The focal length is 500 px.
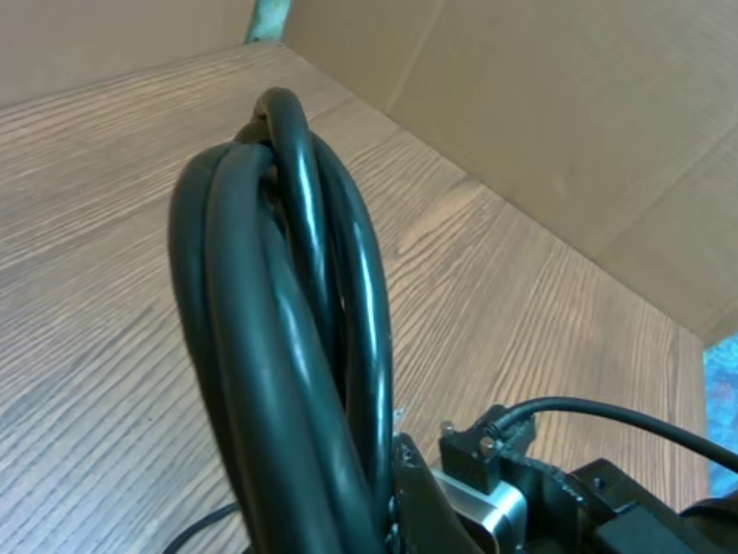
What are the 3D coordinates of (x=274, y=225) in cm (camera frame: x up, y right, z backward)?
(0.7, -1.3, -7.2)

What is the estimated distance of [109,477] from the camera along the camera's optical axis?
31.7 cm

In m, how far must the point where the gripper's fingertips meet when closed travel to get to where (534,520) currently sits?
0.117

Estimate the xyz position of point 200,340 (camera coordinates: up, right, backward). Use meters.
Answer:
(-0.008, -0.020, -0.061)

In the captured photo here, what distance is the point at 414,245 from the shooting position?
0.589 meters

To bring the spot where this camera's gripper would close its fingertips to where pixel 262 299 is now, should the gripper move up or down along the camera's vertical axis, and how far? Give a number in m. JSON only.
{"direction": "up", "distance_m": 0.031}

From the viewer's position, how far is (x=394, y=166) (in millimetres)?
682

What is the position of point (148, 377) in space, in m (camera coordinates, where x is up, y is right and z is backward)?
(-0.074, -0.161, -0.367)

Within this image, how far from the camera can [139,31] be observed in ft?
1.837

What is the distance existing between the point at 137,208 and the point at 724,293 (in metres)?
0.721

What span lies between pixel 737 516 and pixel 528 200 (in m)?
0.624

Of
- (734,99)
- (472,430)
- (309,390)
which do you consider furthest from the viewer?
(734,99)

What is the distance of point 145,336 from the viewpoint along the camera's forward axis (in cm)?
38.7

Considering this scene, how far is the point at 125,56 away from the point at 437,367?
0.486 m

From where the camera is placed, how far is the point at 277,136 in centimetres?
8.3

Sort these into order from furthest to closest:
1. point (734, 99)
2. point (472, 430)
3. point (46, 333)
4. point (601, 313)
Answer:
point (601, 313) → point (734, 99) → point (46, 333) → point (472, 430)

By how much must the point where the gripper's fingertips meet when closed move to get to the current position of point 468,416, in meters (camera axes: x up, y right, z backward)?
(-0.095, 0.091, -0.364)

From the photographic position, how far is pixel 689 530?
0.380ft

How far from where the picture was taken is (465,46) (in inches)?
25.90

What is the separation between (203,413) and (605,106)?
1.878 feet

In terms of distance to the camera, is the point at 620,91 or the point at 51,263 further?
the point at 620,91

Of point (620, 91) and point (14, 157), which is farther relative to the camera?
point (620, 91)

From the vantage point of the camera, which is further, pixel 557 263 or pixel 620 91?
pixel 557 263

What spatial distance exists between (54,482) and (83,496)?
1.9 centimetres

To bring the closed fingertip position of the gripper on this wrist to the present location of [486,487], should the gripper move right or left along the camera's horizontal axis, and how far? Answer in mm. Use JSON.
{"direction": "right", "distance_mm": 42}

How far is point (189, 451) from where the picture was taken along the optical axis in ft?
1.134

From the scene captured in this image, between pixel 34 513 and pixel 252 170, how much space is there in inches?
12.57
